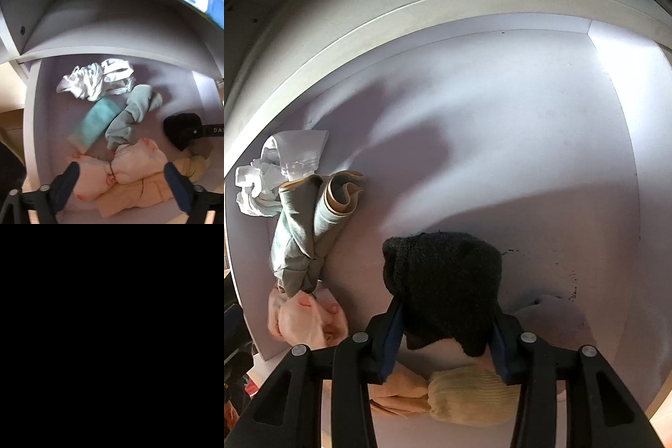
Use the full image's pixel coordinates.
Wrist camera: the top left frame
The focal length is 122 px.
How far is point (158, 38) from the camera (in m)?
0.183
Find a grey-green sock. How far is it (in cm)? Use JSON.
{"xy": [134, 114], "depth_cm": 22.7}
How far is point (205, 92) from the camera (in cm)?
34.3
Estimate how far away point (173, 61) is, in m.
0.188
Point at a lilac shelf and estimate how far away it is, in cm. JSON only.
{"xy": [49, 110], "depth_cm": 21.9}
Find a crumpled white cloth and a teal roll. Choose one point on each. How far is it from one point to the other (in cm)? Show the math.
Crumpled white cloth: pixel (95, 82), depth ~ 19.6 cm
Teal roll: pixel (96, 124), depth ~ 22.2 cm
Difference across the image ~ 7.1 cm
Depth difference = 22.2 - 19.6 = 2.6 cm
Distance = sqrt(difference across the image**2 + depth difference**2) = sqrt(7.1**2 + 2.6**2) = 7.6 cm
